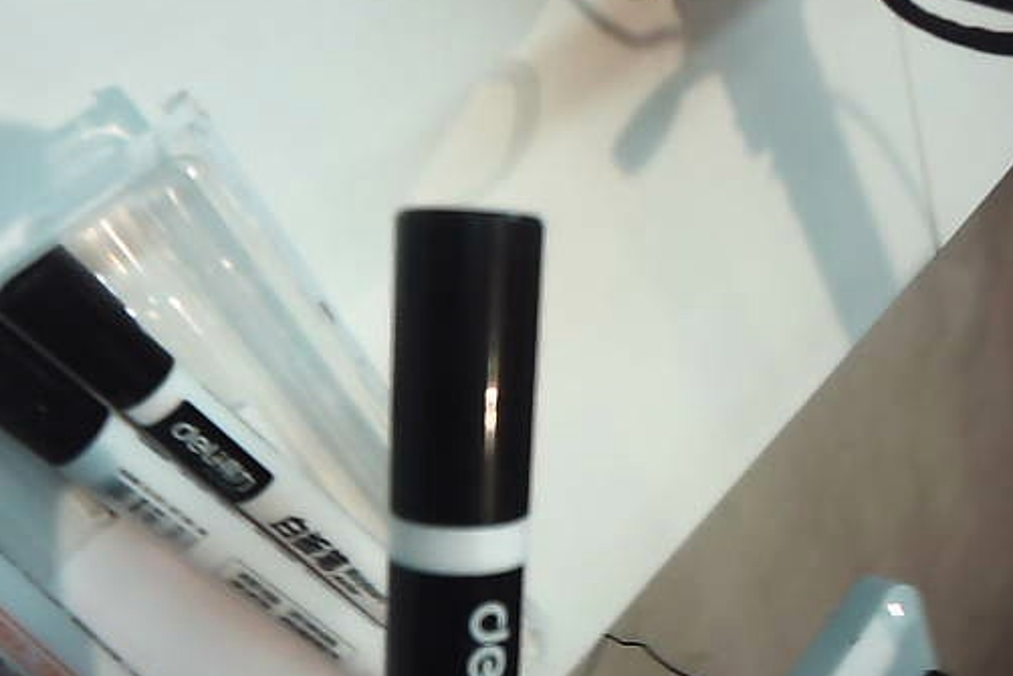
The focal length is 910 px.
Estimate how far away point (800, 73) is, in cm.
36.0
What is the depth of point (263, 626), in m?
0.210
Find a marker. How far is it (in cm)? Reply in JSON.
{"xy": [65, 309], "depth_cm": 17.0}
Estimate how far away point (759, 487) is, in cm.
168.2
